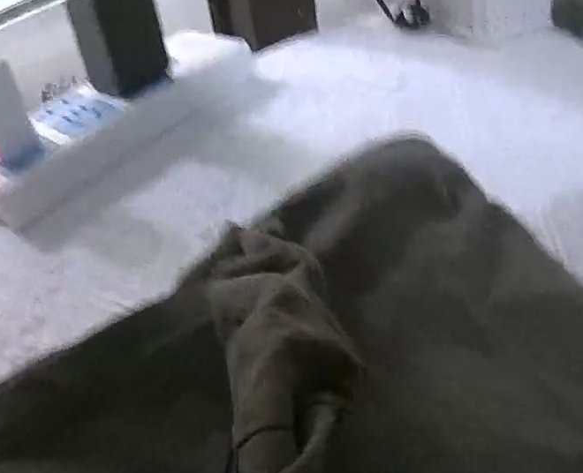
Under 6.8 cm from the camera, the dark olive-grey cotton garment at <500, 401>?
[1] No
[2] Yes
1
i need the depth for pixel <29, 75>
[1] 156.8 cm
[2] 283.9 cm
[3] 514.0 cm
1
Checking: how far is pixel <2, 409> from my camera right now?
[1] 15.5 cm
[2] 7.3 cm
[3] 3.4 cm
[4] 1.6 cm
1
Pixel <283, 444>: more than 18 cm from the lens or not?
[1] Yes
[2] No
2
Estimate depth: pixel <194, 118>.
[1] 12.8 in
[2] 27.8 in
1
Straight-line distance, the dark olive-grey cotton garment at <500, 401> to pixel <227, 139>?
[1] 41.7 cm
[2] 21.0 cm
2
